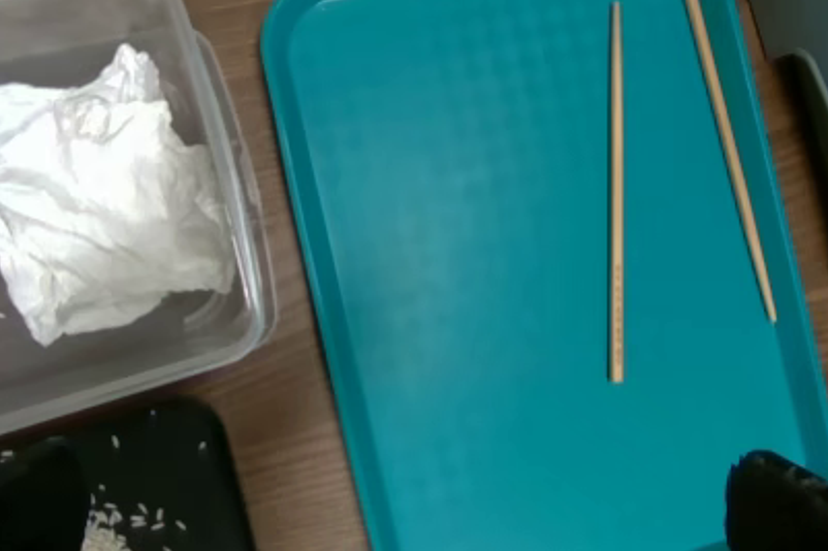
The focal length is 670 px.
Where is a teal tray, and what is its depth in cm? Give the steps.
Pixel: (539, 475)
Edges: (319, 322), (783, 218)
Size in the image = √((783 − 319)² + (322 − 218)²) = 476 px
Actual size ≈ 30.5 cm
Distance = focal length × actual size / size in the image = 670 × 30.5 / 476 = 42.9 cm
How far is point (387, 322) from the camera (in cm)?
39.8
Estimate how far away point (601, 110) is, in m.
0.43
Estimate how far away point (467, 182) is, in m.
0.41
